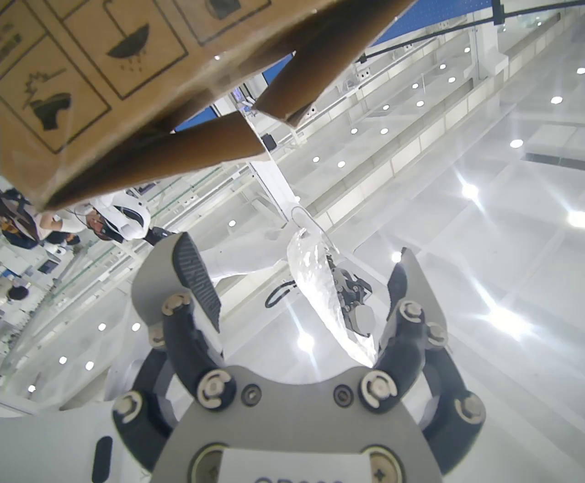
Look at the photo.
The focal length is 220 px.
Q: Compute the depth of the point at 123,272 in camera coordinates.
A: 257.6 in
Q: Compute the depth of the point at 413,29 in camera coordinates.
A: 71.6 in
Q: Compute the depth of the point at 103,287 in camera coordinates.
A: 247.6 in
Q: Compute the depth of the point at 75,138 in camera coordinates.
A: 3.3 in
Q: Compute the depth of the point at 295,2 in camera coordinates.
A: 3.2 in
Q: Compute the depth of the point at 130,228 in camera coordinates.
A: 60.2 in
